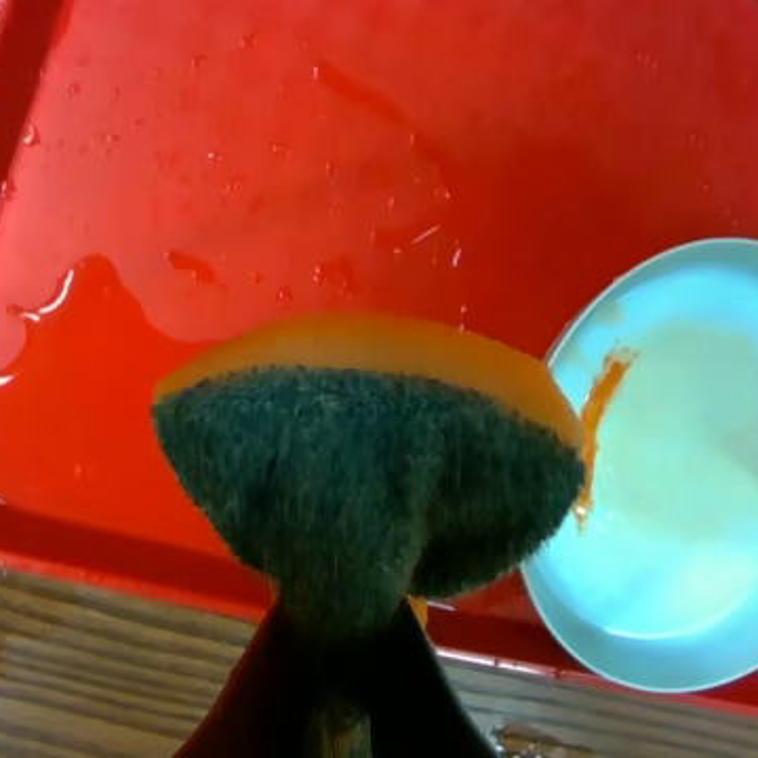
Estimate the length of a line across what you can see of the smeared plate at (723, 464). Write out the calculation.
Real span ≈ 18.7 cm
Edges: (682, 691), (741, 240)
Span in the image = √((741 - 682)² + (691 - 240)²) = 455 px
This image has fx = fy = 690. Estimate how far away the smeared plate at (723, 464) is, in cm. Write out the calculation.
Depth = focal length · real span / span in the image = 690 · 18.7 / 455 = 28.4 cm
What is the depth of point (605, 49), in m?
0.260
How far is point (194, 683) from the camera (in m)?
0.247
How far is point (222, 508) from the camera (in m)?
0.079
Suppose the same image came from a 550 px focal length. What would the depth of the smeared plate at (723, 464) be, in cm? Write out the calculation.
Depth = focal length · real span / span in the image = 550 · 18.7 / 455 = 22.6 cm
